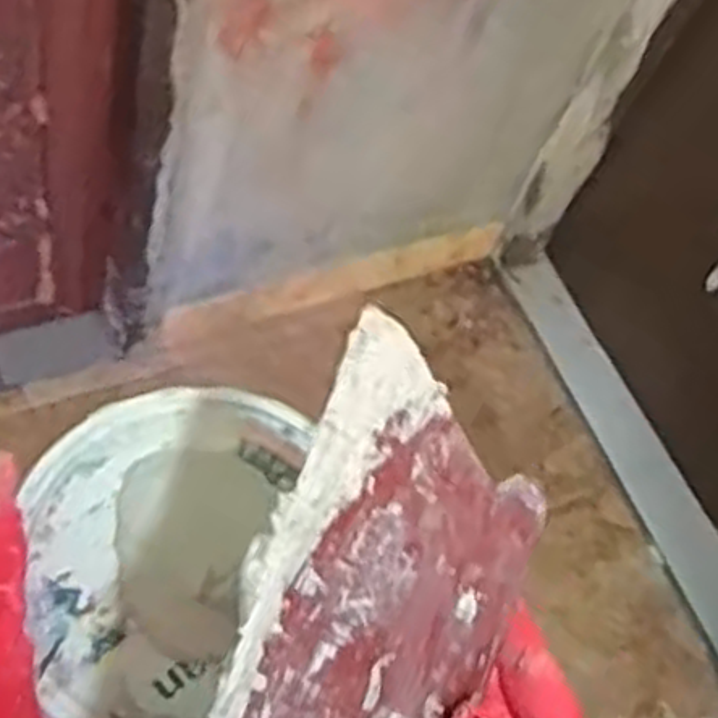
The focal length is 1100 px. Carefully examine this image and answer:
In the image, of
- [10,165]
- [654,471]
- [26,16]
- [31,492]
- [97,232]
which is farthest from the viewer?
[654,471]

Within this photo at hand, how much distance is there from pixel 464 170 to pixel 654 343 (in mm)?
435

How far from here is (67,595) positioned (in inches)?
18.88

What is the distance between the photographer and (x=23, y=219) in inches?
56.06

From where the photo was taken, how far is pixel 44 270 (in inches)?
60.28

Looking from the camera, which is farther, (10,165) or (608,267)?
(608,267)

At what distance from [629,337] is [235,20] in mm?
959

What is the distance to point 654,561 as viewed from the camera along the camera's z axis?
1732mm

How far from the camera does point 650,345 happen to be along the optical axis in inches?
71.06

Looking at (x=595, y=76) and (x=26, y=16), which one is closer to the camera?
(x=26, y=16)

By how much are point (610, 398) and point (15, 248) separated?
0.986 meters

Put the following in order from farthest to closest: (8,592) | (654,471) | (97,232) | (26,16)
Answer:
(654,471) → (97,232) → (26,16) → (8,592)

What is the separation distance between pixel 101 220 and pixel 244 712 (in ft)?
4.123

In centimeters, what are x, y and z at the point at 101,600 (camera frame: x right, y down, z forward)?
(-11.4, 10.7, 48.2)

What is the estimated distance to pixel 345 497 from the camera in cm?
33.6

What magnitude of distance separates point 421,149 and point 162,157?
421 mm

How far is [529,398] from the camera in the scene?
1.829 metres

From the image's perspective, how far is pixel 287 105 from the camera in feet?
4.396

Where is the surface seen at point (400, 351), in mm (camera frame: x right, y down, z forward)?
(13, -2, 343)

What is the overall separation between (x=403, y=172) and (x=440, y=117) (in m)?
0.108

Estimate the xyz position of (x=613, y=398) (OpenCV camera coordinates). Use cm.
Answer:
(42.8, 6.7, 185.6)

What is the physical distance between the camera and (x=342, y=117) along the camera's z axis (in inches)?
55.70

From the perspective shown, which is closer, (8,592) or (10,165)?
(8,592)
